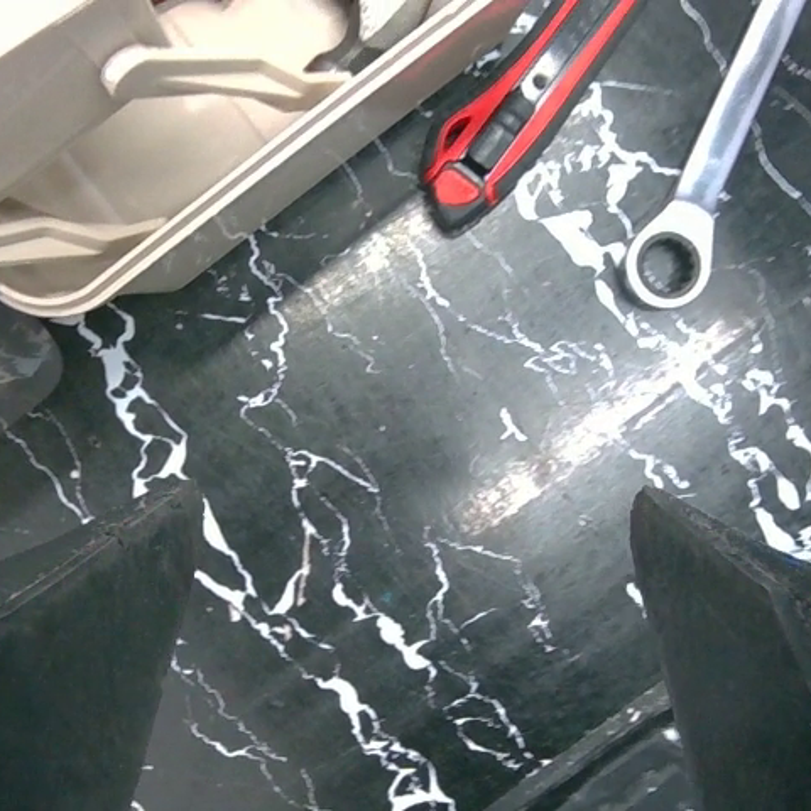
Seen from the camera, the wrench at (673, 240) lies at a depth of 0.311 m.
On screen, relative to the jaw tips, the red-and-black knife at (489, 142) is higher.
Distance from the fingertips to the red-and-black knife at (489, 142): 0.183 m.
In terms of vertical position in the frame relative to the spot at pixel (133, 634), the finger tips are further up.
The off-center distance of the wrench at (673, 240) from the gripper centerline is 0.108 m to the right.
